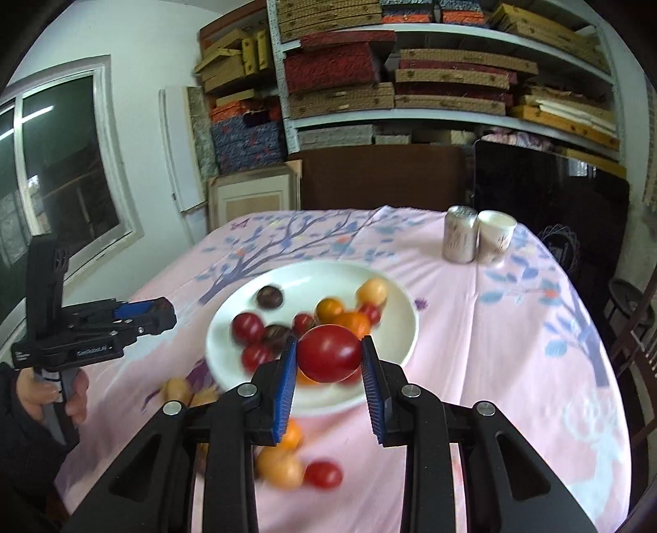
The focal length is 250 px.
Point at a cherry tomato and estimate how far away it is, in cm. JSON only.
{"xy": [247, 328], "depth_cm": 26.1}
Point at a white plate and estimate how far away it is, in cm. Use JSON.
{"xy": [306, 282], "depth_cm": 39.4}
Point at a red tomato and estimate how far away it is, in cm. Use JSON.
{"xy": [329, 352], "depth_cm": 11.1}
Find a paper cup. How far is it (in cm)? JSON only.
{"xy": [496, 226], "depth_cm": 34.2}
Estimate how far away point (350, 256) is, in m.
0.480
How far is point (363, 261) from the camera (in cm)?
45.7
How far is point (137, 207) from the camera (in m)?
1.051
